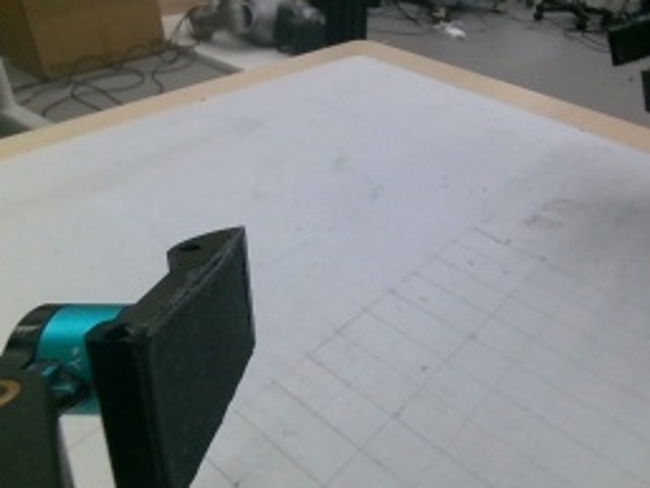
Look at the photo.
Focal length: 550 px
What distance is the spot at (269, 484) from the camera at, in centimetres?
19.9 centimetres

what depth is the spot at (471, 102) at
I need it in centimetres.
48.5 centimetres

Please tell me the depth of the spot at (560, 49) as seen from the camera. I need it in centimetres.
281.0 centimetres

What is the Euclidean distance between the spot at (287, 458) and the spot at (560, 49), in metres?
3.118 metres

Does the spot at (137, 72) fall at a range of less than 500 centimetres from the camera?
Yes

